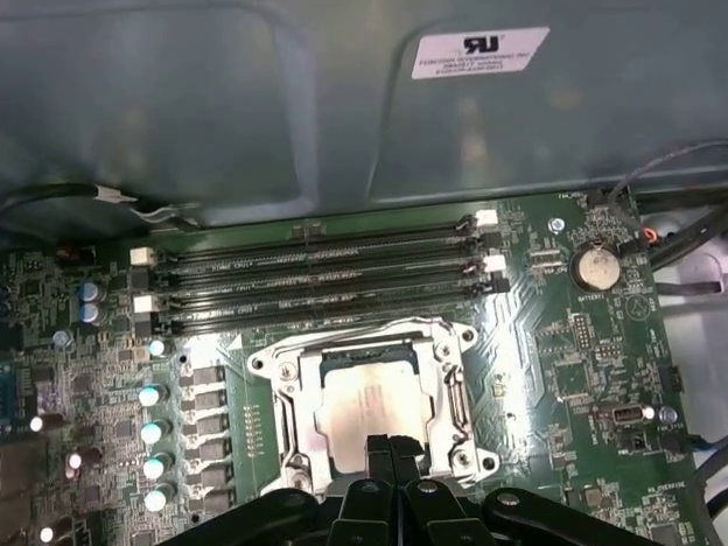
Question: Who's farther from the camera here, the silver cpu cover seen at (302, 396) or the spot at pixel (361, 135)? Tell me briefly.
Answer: The silver cpu cover seen at (302, 396), by depth.

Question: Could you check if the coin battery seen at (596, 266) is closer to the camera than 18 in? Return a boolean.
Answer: True

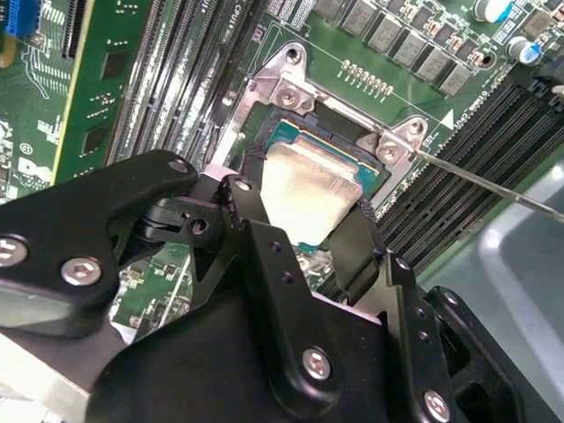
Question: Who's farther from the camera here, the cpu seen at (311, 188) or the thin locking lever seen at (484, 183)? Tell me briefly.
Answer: The cpu, by depth.

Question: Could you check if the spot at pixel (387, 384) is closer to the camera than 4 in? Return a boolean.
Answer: True

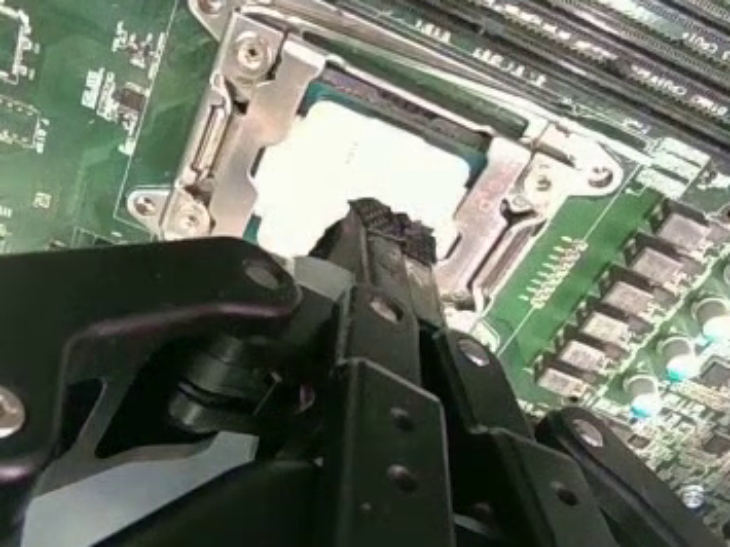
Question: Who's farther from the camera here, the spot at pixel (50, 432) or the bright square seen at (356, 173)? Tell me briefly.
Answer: The bright square seen at (356, 173), by depth.

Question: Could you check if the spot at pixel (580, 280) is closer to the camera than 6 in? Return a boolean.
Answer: False

